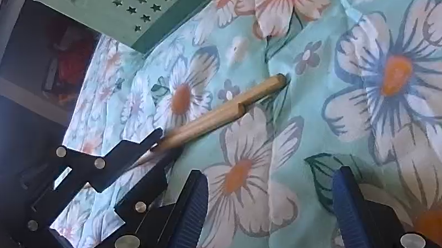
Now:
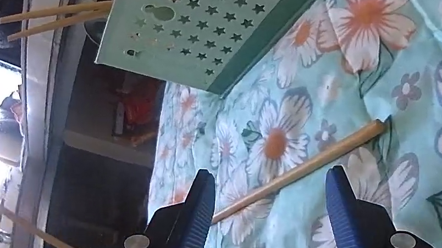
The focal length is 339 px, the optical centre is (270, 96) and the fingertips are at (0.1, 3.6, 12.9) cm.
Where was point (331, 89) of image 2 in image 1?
[238, 50]
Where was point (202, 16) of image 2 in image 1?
out of view
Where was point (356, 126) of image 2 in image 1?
[254, 87]
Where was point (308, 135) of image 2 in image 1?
[211, 92]
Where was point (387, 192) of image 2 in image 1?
[269, 150]
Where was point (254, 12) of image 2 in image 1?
out of view
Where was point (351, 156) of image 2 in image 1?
[246, 115]
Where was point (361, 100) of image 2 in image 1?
[265, 64]
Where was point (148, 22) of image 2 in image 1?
out of view
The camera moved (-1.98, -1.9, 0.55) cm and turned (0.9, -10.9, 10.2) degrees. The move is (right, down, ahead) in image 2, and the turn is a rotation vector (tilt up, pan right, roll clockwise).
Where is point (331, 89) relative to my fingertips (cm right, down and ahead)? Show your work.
In image 1: (238, 50)
Lens distortion: small
With the camera's turn undone = (238, 50) rotated by (-0.9, 10.9, -10.2) degrees = (295, 56)
Parallax in x = 295 − 331 = -36 px
Pixels from centre = 295 − 270 = 25 px
Depth = (focal length × move right − pixels from centre × move ahead) / parallax = (339 × (-1.98) − 25 × 0.55) / (-36) = (-671.22 − 13.75) / (-36) = -684.97 / (-36) = 19.0 cm
Right of the camera = (x − centre x) × depth / focal length = (331 − 270) × 19.0 / 339 = 3.4 cm
Down from the camera = (y − centre y) × depth / focal length = (89 − 96) × 19.0 / 339 = -0.4 cm
From the fingertips = (right, down, depth) − fingertips = (3.4, -0.4, 19.0) − (0.1, 3.6, 12.9) = (3.3, -4.0, 6.1) cm
Between the fingers? no
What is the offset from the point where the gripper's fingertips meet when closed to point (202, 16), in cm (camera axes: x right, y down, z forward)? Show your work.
In image 1: out of view, so can't triangulate
Estimated depth ≈ 25.8 cm
Right of the camera ≈ -5.4 cm
Down from the camera ≈ -6.3 cm
From the fingertips = (right, down, depth) − fingertips = (-5.4, -6.3, 25.8) − (0.1, 3.6, 12.9) = (-5.5, -9.9, 12.9) cm
Between the fingers? no
